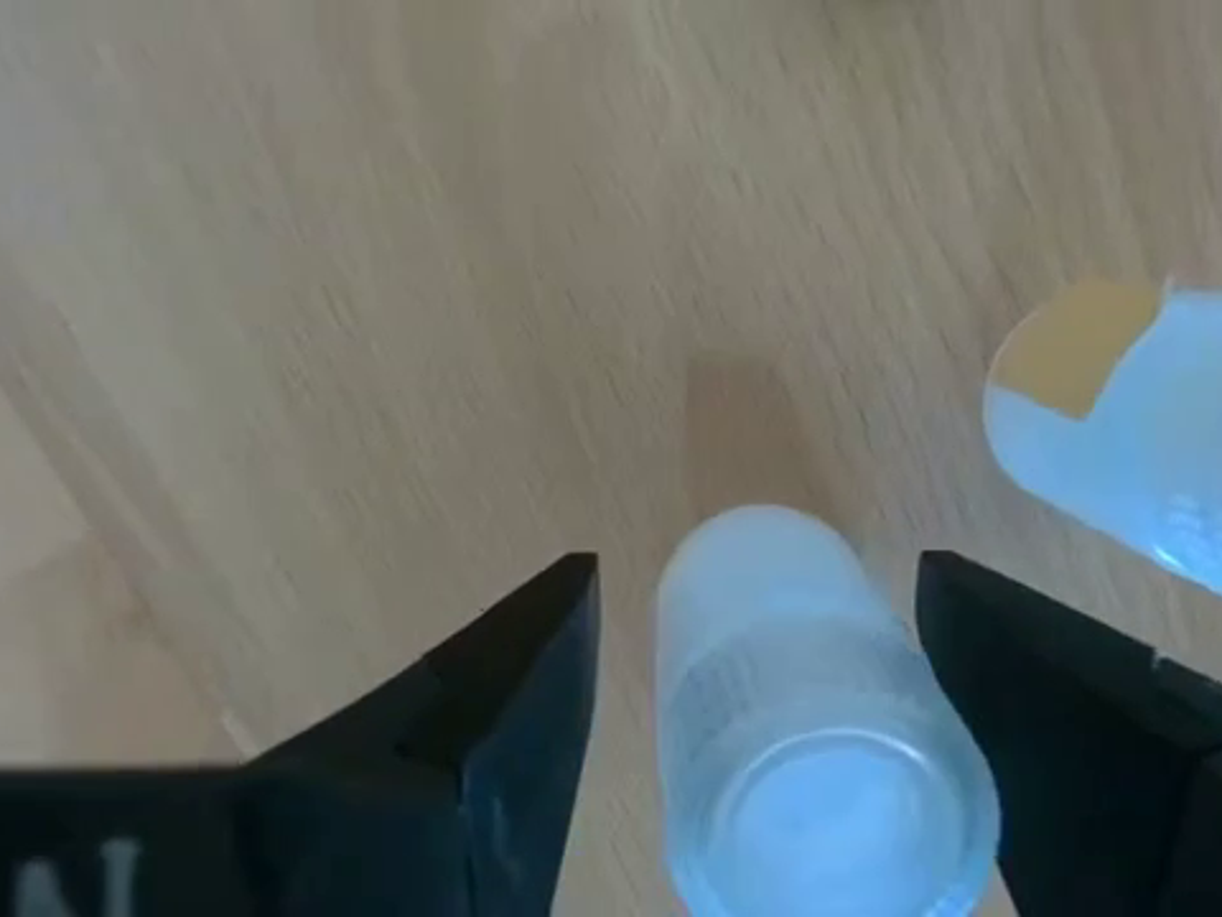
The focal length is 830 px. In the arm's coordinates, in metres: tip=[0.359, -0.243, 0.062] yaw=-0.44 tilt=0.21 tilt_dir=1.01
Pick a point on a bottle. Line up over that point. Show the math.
Bottle: pixel (831, 801)
Spot straight below the gripper: (765, 589)
Error right in the picture ≈ 0.002 m
Error up in the picture ≈ -0.008 m
Picture right, in the arm's axes = (cos(yaw), sin(yaw)) = (cos(-0.44), sin(-0.44)) = (0.905, -0.426)
Picture up, in the arm's axes = (-sin(yaw), cos(yaw)) = (0.426, 0.905)
Move = error right × picture right + error up × picture up = 0.002 × (0.905, -0.426) + (-0.008) × (0.426, 0.905) = (-0.002, -0.008) m
Goal = tip + move = (0.359, -0.243) + (-0.002, -0.008) = (0.357, -0.251) m
Length of the move = √((-0.002)² + (-0.008)²) = 0.008 m
Lined up before moving (within 0.02 m)? 0.008 < 0.02, so yes
